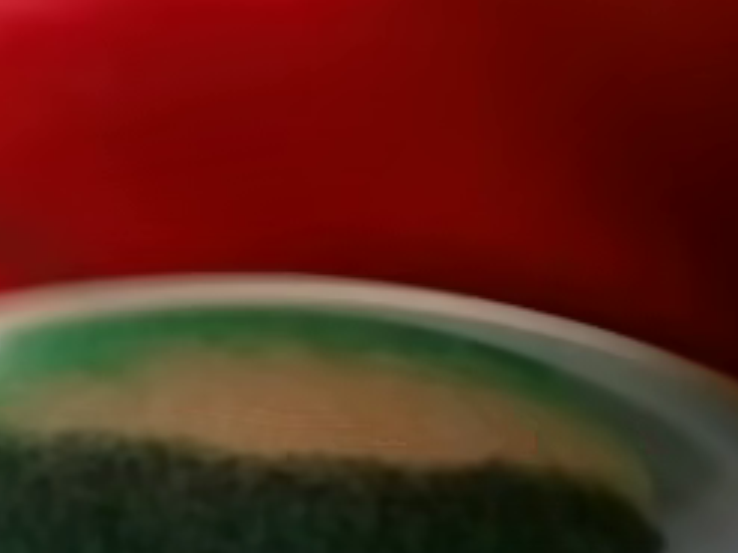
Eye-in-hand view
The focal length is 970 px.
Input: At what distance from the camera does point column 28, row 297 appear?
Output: I'd estimate 0.091 meters.
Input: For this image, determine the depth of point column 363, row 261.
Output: Its depth is about 0.094 meters.
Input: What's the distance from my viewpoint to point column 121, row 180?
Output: I'd say 0.091 meters.
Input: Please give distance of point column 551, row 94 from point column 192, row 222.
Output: I get 0.035 meters.
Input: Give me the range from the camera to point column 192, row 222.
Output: Depth: 0.092 meters.
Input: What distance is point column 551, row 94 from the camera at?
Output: 0.094 meters or so.
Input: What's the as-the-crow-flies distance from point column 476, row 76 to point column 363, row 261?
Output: It's about 0.020 meters.
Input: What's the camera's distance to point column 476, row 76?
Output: 0.093 meters or so.
